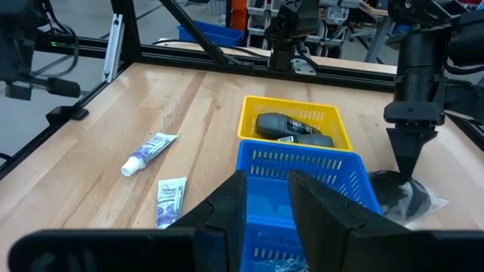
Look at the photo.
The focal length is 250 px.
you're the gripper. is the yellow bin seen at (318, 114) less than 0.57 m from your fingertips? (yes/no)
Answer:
yes
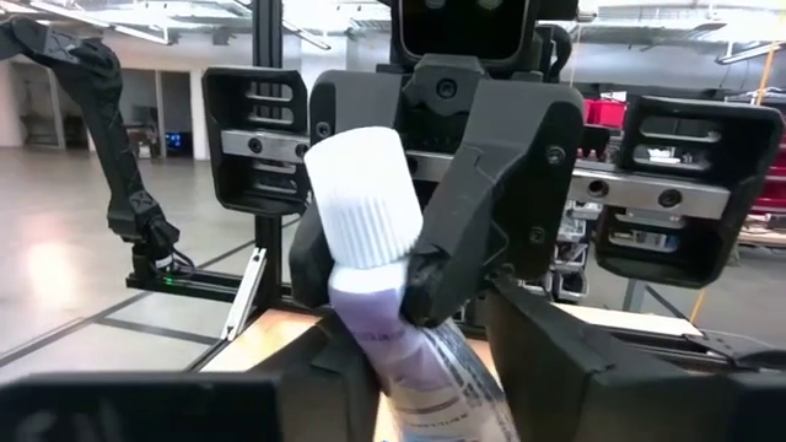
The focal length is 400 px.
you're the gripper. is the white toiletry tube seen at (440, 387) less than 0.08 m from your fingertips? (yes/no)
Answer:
yes
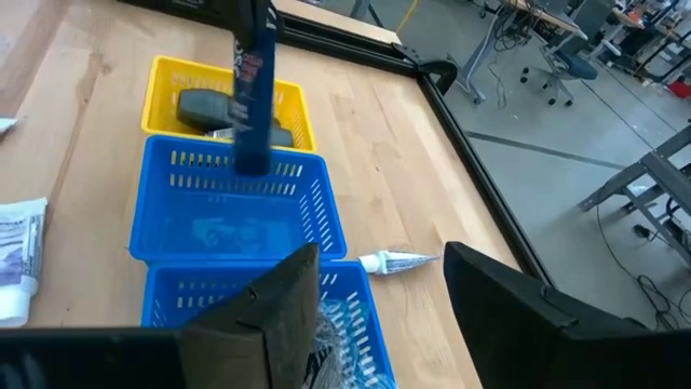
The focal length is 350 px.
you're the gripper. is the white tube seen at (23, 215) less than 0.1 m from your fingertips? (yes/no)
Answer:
no
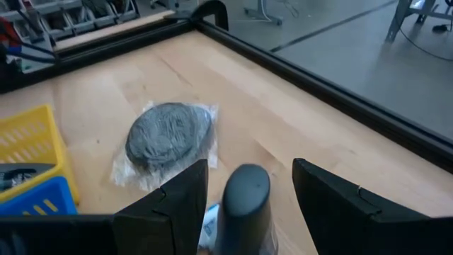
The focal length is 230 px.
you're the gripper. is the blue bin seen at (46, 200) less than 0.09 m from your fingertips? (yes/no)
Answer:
no
